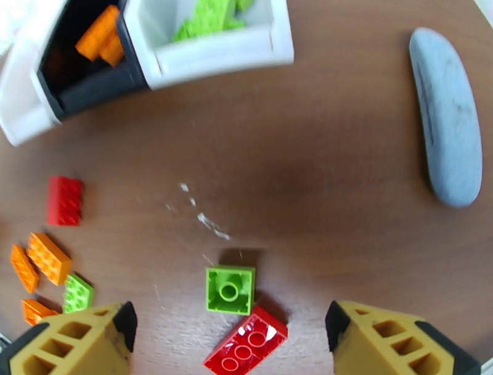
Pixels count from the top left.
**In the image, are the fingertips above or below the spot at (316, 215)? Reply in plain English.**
The fingertips appear below the spot at (316, 215) in the image.

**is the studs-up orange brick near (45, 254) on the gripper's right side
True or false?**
false

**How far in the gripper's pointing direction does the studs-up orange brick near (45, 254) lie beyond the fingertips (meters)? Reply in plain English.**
Projected onto the approach axis, the distance from the fingertips to the studs-up orange brick near (45, 254) comes to 0.101 meters.

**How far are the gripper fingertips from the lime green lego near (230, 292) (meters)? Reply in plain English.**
The gap between the jaw tips and the lime green lego near (230, 292) is about 0.086 meters.

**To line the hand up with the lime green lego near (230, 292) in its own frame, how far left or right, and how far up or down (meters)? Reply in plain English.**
To line the gripper up with the lime green lego near (230, 292) in its own frame, it should move 0.008 meters to the left and 0.058 meters down.

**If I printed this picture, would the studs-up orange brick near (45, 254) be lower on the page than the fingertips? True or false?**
False.

